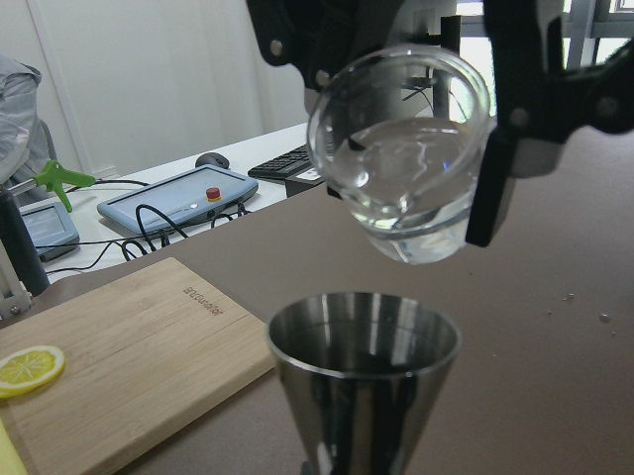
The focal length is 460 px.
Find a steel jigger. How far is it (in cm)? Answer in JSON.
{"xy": [363, 365], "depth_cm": 13.3}
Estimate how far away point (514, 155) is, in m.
0.112
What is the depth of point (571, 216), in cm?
62.3
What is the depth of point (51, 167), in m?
1.002
